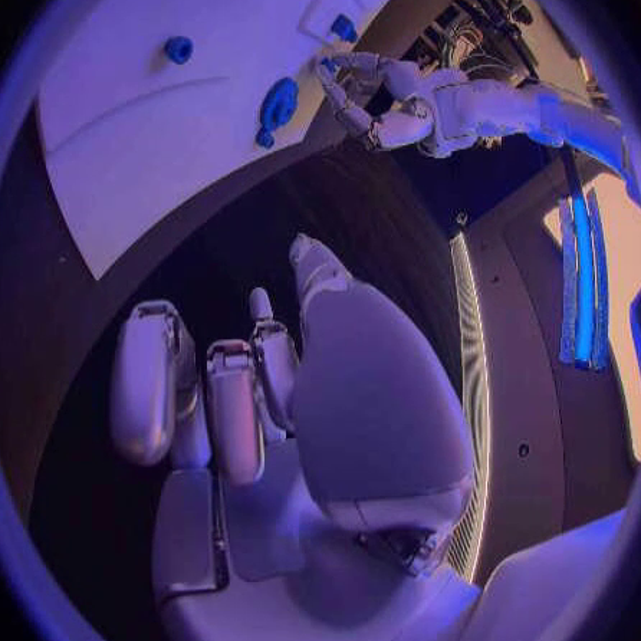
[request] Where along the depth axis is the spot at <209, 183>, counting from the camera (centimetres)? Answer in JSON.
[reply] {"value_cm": 19.0}
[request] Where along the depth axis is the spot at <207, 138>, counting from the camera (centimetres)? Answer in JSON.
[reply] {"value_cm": 13.8}
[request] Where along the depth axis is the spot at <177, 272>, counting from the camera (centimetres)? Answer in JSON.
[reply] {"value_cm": 21.1}
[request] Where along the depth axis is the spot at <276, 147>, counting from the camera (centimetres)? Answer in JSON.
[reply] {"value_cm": 27.6}
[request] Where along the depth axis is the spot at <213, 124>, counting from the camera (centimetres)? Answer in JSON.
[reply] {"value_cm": 13.1}
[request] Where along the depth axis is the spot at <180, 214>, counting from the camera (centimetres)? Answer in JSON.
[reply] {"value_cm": 18.0}
